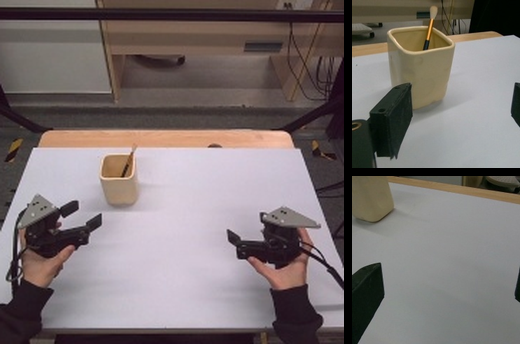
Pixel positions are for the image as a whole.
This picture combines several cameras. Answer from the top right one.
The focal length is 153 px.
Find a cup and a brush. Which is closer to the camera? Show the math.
Cup: at (420, 63), depth ≈ 19.1 cm
Brush: at (429, 26), depth ≈ 24.6 cm
Depths: 19.1 < 24.6
Closer to the camera: cup
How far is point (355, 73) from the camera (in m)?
0.302
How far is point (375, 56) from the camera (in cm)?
35.9
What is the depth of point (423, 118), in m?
0.243
